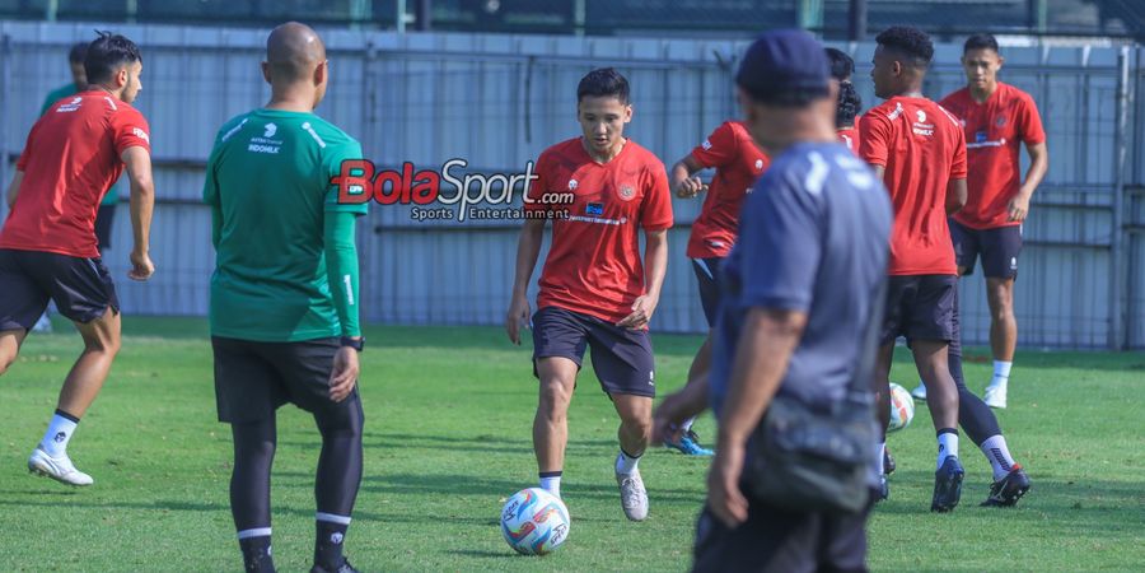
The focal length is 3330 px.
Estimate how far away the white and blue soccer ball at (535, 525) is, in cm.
1354.7
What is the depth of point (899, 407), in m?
19.250
